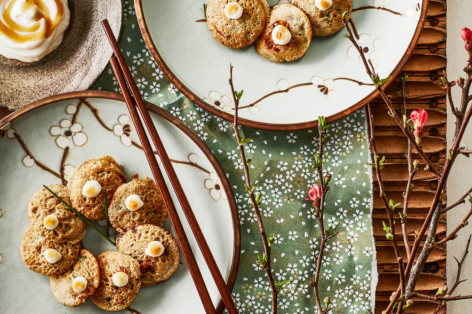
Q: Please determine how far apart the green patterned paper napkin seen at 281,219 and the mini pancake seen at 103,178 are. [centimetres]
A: 11.3 cm.
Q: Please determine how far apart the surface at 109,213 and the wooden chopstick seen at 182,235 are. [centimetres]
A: 5.0 cm.
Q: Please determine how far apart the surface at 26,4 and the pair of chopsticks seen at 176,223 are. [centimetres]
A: 16.0 cm.
